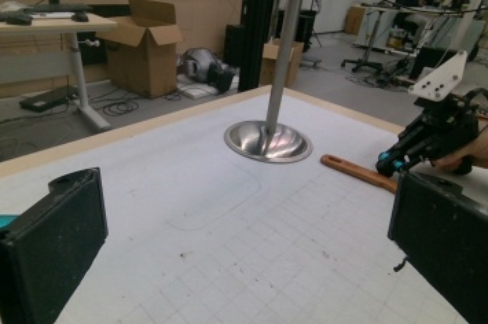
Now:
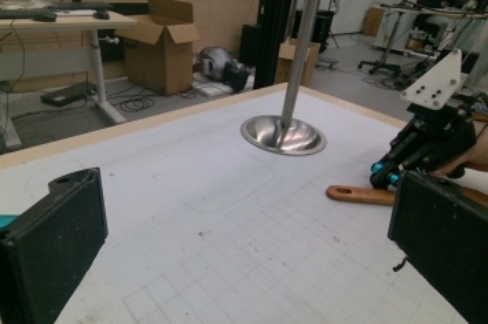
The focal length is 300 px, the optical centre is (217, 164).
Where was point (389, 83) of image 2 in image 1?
[372, 81]
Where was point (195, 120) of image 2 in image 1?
[177, 127]
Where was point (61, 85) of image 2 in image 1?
[40, 90]
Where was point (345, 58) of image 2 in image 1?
[329, 57]
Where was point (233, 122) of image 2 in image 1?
[216, 129]
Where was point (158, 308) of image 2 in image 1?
out of view
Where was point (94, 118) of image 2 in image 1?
[76, 124]
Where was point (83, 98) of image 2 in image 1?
[64, 102]
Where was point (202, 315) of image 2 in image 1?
out of view
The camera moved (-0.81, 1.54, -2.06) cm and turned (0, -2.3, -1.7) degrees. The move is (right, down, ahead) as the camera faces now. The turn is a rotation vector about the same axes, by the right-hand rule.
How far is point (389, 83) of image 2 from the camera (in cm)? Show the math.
Match in image 1: (372, 81)
Lens distortion: small
Without the rotation = (372, 81) rotated by (0, 2.3, 1.7) degrees = (390, 84)
Parallax in x = 390 − 389 = 1 px, too small to triangulate
Depth ≈ 323.1 cm
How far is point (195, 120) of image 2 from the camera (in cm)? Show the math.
Match in image 1: (177, 127)
Lens distortion: small
Without the rotation = (177, 127) rotated by (0, 2.3, 1.7) degrees = (190, 126)
Parallax in y = 126 − 120 = 6 px, too small to triangulate
Depth ≈ 55.9 cm
